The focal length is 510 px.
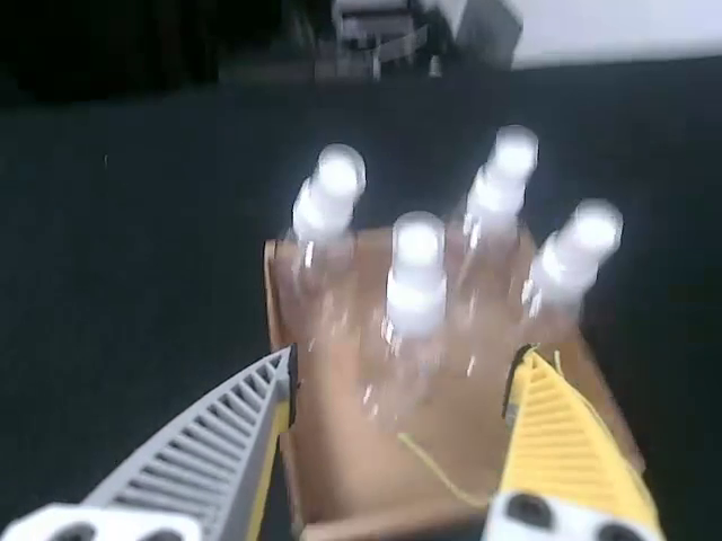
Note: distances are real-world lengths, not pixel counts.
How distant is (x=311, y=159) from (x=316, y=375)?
0.557ft

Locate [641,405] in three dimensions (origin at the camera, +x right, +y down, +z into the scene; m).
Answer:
(0.170, 0.082, 0.298)

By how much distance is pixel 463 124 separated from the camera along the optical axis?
1.364 feet

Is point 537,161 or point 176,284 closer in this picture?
point 176,284

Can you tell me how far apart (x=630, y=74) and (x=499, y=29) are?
82.1 cm

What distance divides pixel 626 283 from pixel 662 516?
5.59 inches

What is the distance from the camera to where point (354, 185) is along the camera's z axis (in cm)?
17.9

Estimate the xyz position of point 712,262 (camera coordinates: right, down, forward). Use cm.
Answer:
(25.1, -0.1, 35.4)

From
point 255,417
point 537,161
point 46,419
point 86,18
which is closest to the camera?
point 255,417

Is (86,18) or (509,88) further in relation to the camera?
(86,18)

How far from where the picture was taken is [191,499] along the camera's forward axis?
7.9cm

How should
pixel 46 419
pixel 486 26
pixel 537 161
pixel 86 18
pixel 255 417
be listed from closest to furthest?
1. pixel 255 417
2. pixel 46 419
3. pixel 537 161
4. pixel 86 18
5. pixel 486 26

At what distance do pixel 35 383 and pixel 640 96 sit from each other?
0.501 meters

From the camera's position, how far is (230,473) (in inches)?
3.38

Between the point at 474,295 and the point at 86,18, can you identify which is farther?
the point at 86,18

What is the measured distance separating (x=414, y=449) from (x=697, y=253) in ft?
0.810

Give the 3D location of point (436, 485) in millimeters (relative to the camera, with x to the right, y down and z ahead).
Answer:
(46, 115, 268)

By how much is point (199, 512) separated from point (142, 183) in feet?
1.073

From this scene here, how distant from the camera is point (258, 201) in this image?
1.183 ft

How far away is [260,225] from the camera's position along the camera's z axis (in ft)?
1.146

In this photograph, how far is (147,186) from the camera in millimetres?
363

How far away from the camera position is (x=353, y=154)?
0.391m

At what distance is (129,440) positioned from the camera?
272 millimetres
